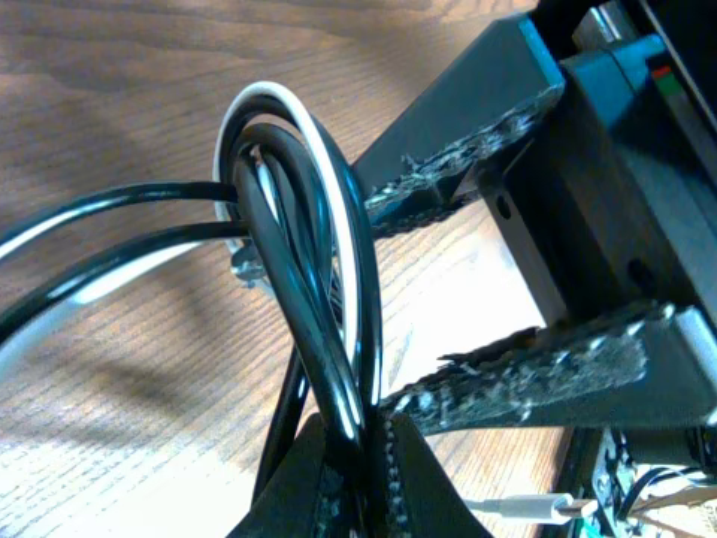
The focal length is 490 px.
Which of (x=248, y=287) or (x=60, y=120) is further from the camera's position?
(x=248, y=287)

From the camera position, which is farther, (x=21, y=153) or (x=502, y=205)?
(x=21, y=153)

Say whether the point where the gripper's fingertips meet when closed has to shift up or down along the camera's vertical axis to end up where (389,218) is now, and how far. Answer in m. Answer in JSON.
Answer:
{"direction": "up", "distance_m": 0.047}

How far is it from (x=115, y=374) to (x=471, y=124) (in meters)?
0.155

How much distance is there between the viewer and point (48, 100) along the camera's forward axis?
0.181m

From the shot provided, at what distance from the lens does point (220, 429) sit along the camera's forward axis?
202 millimetres

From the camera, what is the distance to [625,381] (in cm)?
8.8

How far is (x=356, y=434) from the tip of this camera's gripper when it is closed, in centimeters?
1.8

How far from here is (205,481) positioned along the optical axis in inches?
7.58

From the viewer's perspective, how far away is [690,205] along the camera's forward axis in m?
0.082

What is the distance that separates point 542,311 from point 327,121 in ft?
0.667

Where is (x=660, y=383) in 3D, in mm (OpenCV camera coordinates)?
(53, 20, 84)

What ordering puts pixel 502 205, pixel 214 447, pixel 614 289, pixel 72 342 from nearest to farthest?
pixel 614 289 → pixel 502 205 → pixel 72 342 → pixel 214 447

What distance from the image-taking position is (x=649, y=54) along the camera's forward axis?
0.283ft

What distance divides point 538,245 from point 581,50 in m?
0.046

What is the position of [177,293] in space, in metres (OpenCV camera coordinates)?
(-0.075, 0.010, 0.202)

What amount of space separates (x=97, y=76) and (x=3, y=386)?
124 millimetres

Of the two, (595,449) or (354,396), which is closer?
(354,396)

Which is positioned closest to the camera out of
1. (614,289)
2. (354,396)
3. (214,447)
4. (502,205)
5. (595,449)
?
(354,396)

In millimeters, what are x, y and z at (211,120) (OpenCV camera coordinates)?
(-71, -71, 233)

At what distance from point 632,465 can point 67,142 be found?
0.504 meters

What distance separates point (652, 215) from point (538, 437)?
14.42 inches

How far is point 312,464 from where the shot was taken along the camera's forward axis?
0.237 feet

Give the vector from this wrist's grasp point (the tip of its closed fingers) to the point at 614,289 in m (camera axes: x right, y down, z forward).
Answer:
(0.057, -0.029, 0.012)

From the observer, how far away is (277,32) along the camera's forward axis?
28.1 centimetres

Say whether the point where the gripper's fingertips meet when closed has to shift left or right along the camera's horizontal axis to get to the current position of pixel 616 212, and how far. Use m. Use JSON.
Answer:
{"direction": "right", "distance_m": 0.049}

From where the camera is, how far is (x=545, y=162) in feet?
0.364
